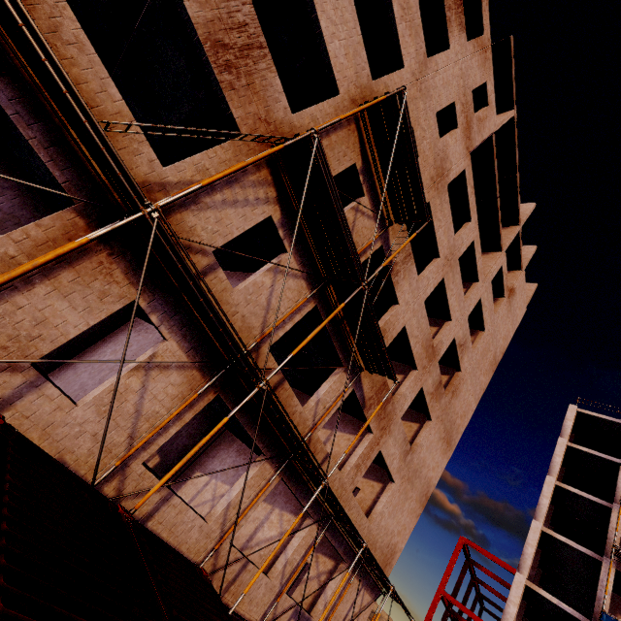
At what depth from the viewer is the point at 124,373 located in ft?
21.4

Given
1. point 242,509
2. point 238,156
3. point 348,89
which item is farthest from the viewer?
point 348,89

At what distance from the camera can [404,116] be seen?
365 inches

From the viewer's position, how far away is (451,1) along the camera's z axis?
13039 millimetres

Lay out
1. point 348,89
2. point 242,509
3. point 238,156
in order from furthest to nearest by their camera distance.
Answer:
point 348,89, point 242,509, point 238,156

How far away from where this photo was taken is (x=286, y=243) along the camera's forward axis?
29.2 feet

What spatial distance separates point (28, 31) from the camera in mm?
3734

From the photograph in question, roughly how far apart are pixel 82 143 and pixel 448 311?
1665 centimetres

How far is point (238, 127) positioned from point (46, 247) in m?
4.86

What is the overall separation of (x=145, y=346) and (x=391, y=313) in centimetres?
945

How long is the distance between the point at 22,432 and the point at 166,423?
2.40 m

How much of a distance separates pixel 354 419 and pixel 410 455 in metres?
3.98

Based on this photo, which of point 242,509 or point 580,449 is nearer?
point 242,509

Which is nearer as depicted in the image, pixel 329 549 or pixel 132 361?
pixel 132 361

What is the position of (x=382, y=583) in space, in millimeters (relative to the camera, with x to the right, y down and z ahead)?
(3308, 12501, 14211)

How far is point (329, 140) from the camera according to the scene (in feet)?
31.1

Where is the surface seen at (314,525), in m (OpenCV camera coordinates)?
(0.16, 7.90, 11.41)

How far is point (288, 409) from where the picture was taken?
9.78 metres

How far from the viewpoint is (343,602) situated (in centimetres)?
1345

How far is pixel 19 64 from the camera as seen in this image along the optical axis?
491 cm

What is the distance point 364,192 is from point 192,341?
24.9 feet

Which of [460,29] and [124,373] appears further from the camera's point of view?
[460,29]

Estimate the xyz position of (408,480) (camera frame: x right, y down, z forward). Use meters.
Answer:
(5.13, 8.88, 16.19)
